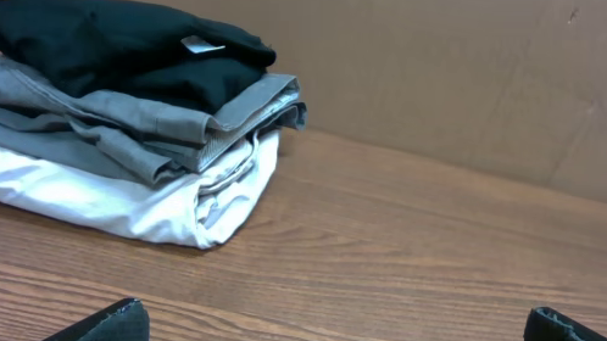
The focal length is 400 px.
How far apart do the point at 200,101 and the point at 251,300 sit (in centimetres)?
17.2

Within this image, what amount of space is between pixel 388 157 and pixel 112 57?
392mm

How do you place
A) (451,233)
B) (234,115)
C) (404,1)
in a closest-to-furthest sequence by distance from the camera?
(234,115), (451,233), (404,1)

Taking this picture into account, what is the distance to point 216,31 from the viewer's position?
0.40 m

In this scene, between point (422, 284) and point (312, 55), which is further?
point (312, 55)

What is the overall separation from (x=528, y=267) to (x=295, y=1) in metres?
0.44

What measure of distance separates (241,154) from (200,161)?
68 millimetres

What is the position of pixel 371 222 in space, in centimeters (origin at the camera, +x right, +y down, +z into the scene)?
(7.6, 5.8, 43.6)

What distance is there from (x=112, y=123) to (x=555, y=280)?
459mm

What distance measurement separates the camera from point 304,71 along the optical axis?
587 mm

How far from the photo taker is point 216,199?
0.37 meters

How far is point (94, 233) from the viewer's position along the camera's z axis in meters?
0.34

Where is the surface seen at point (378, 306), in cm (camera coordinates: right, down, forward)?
(6.4, 11.6, 33.0)

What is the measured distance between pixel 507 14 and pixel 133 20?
45.8 centimetres

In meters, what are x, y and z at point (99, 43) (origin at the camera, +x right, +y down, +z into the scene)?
(-0.155, -0.097, 0.320)

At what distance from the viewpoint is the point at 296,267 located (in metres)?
0.35

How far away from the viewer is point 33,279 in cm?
29.2

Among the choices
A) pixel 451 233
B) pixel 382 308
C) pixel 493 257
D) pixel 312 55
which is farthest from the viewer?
pixel 312 55

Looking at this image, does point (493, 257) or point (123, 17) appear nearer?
point (123, 17)

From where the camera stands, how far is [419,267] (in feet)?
1.26

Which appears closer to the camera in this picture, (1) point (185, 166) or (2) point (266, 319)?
(2) point (266, 319)

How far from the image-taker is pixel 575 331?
0.238 feet

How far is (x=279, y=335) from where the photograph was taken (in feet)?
0.94
